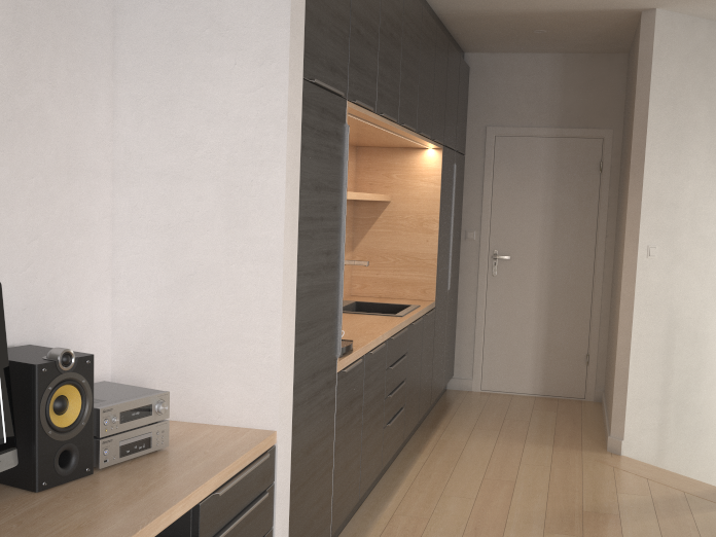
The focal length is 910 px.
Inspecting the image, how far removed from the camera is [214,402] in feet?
9.87

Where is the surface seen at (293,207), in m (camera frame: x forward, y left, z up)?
(3.00, 0.21, 0.20)

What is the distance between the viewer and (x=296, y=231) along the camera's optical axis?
3.05 meters

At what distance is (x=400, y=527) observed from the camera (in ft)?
13.8

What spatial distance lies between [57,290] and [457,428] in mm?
3887

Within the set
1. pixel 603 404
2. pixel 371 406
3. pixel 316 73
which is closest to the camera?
pixel 316 73

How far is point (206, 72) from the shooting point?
294cm

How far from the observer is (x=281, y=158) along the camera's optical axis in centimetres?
290

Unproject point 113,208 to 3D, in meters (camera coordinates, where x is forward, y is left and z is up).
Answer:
(3.05, 0.81, 0.20)

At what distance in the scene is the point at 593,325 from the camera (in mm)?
7161

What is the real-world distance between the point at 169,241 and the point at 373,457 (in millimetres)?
1941

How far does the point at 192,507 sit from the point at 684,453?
14.5 feet

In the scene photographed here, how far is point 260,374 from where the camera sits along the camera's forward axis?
2965 millimetres

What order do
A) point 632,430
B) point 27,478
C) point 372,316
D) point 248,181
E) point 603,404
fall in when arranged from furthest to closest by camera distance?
1. point 603,404
2. point 632,430
3. point 372,316
4. point 248,181
5. point 27,478

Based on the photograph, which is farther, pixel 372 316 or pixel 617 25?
pixel 617 25

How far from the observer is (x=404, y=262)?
6.24 m

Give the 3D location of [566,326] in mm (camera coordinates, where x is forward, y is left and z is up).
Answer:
(7217, -1653, -462)

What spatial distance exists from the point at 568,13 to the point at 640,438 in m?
2.68

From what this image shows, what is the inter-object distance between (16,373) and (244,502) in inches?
31.3

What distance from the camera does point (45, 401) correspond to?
7.43 ft

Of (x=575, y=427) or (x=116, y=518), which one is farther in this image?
(x=575, y=427)

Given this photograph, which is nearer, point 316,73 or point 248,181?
point 248,181

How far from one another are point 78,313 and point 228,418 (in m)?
0.59
